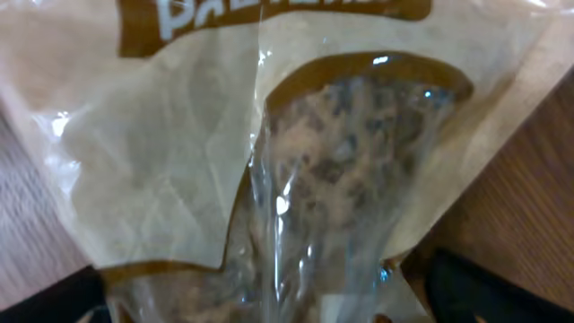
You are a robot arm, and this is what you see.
How far is the beige snack wrapper at (134, 113) from the fingertips, broken down into sideways, up-down and forward-back? No need to be exact. Answer in a sentence.
In the end effector's own frame, reaching the beige snack wrapper at (134, 113) takes a move of 55 millimetres left, 42 millimetres up and 31 millimetres forward.
